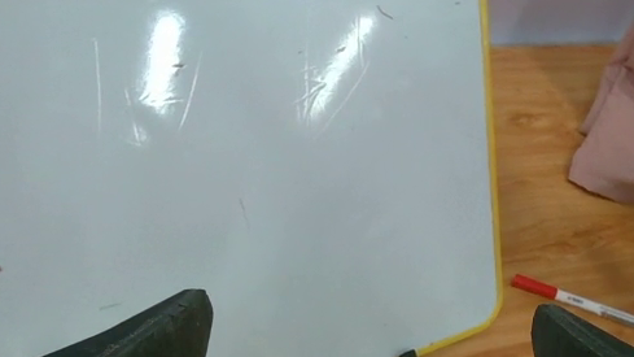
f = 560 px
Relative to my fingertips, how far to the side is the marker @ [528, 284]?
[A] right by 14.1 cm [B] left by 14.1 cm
A
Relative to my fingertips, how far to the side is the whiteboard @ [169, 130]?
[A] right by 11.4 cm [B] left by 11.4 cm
B
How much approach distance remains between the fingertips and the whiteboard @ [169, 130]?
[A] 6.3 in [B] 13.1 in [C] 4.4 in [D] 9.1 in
A
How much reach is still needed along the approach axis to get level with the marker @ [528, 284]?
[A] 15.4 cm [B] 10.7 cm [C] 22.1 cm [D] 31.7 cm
C
